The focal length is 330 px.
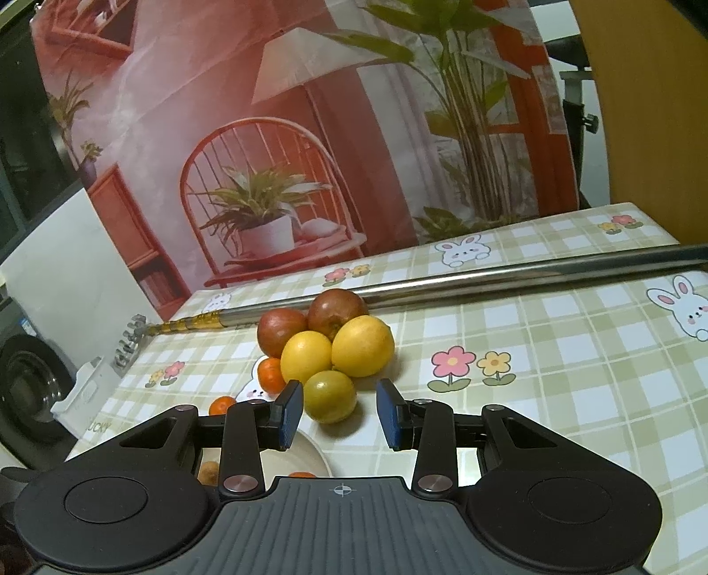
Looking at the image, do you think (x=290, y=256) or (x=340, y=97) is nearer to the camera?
(x=340, y=97)

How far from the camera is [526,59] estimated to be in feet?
1.39

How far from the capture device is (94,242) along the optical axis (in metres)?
1.13

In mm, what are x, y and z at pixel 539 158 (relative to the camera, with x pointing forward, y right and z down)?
(536, 412, -309)

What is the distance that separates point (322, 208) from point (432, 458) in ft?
2.29

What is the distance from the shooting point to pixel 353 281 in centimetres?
49.6

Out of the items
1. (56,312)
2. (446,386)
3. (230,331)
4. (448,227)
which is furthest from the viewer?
(56,312)

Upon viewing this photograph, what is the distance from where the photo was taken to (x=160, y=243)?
832 mm

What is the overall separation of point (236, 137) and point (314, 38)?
0.28m

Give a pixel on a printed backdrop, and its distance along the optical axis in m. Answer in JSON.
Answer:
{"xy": [310, 133], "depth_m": 0.613}

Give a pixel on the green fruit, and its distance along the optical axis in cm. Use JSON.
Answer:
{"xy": [330, 396], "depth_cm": 27.0}

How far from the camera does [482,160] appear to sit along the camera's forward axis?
57.8 centimetres

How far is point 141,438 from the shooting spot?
70mm

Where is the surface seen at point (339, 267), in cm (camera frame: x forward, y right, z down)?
(56.0, 0.1, -7.0)

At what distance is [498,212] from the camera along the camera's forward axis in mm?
630

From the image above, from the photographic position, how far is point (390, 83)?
1.724 ft

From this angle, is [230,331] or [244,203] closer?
[230,331]

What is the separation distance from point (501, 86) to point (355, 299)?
52.9 cm

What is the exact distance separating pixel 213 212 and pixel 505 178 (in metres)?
0.68
